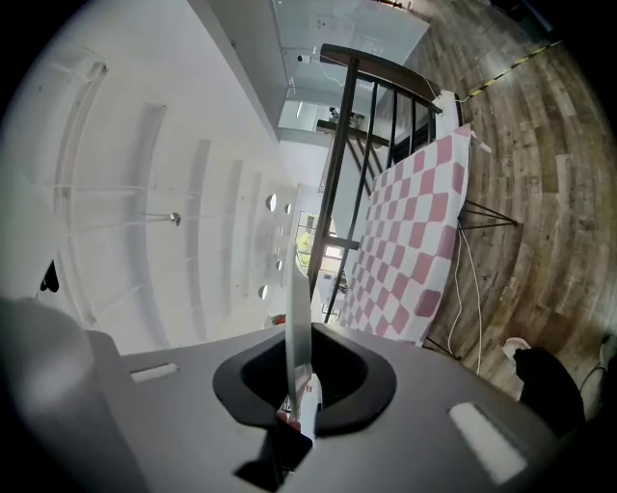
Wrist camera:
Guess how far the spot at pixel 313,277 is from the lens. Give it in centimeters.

100.5 centimeters.

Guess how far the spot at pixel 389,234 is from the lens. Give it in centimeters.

57.4 centimeters.

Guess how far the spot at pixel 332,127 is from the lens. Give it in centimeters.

197.4 centimeters.

